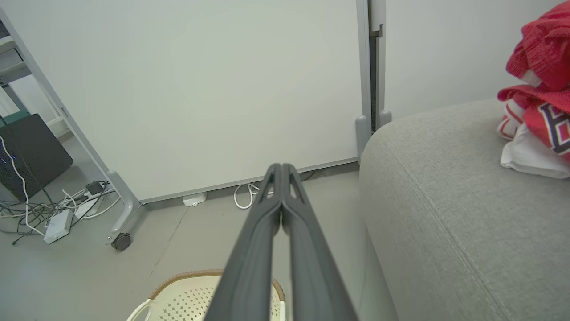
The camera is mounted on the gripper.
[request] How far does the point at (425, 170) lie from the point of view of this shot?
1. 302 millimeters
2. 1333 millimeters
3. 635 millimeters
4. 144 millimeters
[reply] 1
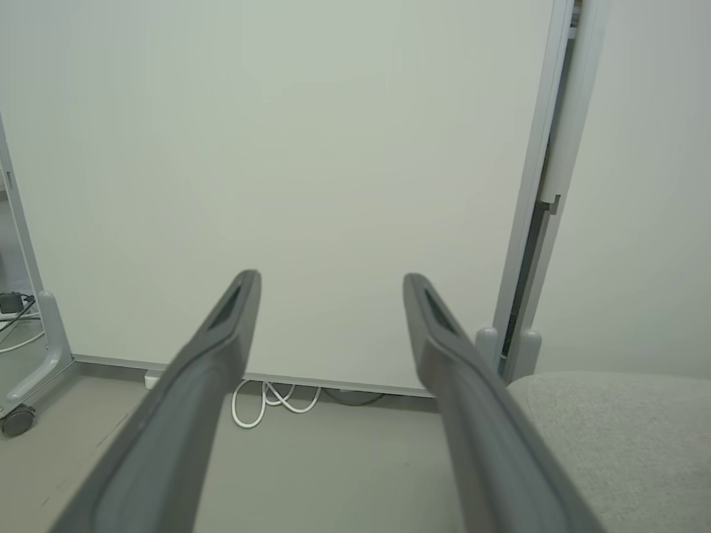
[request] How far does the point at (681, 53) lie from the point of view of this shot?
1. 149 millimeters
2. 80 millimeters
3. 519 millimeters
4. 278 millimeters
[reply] 3
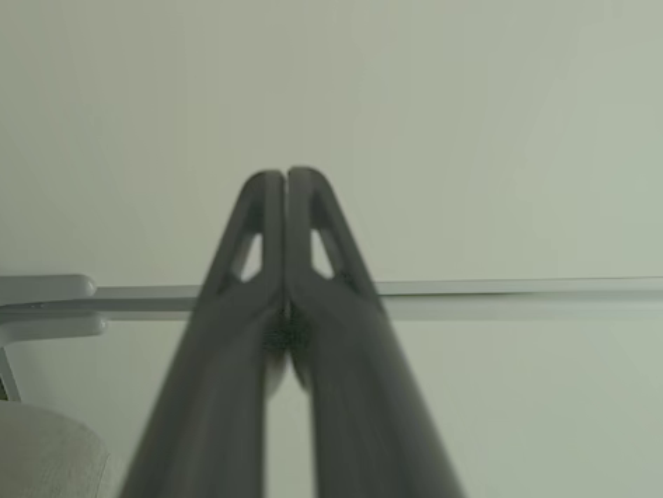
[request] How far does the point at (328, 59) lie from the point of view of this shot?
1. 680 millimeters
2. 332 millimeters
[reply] 1
